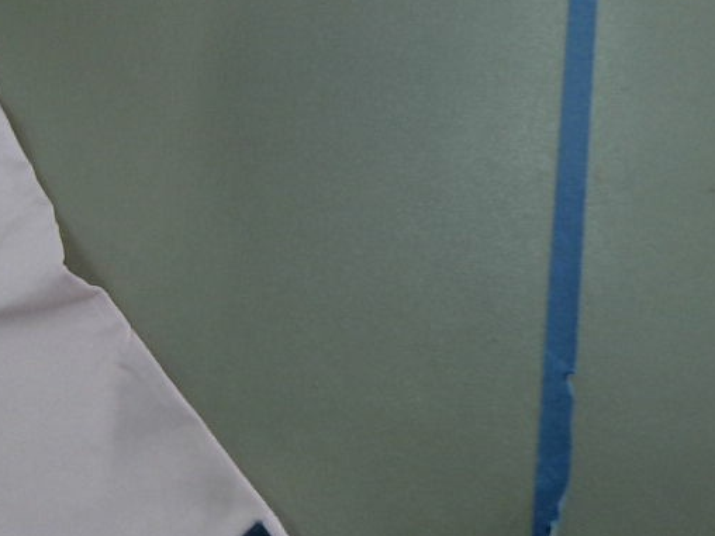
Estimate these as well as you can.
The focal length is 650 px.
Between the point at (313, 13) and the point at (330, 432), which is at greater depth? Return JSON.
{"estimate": "point at (313, 13)"}
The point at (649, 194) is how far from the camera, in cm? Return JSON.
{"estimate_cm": 22.2}
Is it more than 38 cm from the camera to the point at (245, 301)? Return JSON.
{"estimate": false}
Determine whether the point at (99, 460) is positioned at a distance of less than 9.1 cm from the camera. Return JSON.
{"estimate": false}
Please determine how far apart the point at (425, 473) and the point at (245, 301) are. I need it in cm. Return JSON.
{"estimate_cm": 8.1}
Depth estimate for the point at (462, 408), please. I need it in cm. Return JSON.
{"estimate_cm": 20.5}
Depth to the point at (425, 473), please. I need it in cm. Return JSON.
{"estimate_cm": 20.0}
